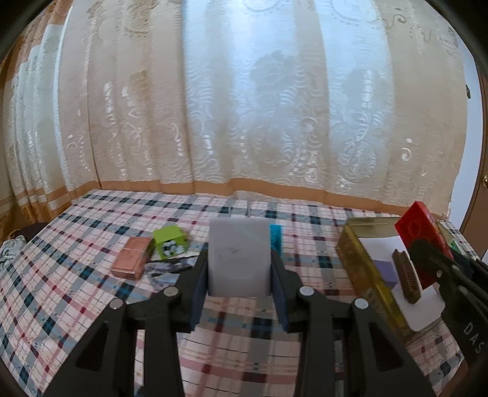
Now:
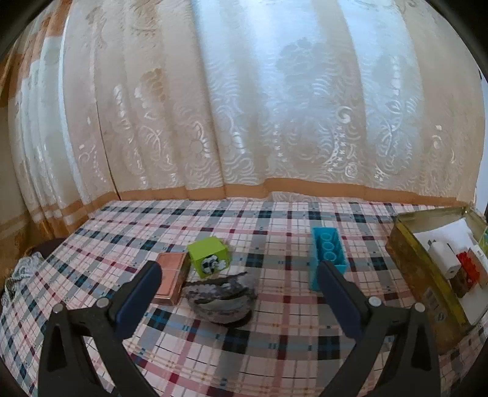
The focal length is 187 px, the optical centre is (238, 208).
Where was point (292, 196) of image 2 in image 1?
[255, 196]
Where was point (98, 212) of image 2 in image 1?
[80, 199]
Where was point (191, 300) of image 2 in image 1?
[149, 274]
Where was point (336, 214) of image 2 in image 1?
[292, 214]
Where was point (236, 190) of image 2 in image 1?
[204, 186]
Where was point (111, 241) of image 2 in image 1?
[91, 226]
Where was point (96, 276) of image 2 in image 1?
[76, 255]
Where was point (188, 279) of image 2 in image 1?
[151, 259]
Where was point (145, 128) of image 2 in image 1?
[129, 124]
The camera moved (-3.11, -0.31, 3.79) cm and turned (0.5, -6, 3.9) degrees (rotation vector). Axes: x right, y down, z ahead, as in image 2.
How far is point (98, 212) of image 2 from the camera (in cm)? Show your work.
In image 1: (80, 199)
Lens distortion: too large to triangulate
Estimated depth ≈ 40.2 cm
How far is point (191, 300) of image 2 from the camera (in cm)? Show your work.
In image 1: (149, 274)
Lens distortion: too large to triangulate
Estimated depth ≈ 14.4 cm
